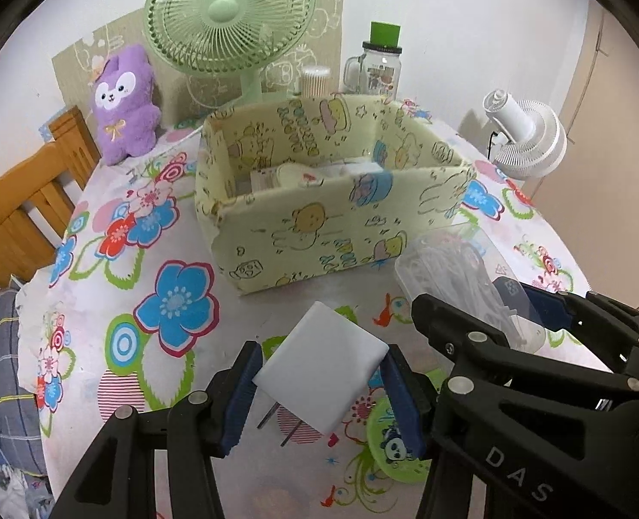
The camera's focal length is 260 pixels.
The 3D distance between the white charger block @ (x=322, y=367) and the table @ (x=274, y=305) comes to 118 mm.
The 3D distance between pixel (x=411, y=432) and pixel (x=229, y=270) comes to 149 mm.
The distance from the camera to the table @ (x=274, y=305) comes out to 209 mm.
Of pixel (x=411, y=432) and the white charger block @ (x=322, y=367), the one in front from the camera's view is pixel (x=411, y=432).
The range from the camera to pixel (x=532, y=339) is 97 mm.
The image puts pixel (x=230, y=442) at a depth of 64 mm.
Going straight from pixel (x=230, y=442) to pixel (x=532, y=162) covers 841 mm.
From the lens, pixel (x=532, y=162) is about 520 mm away.
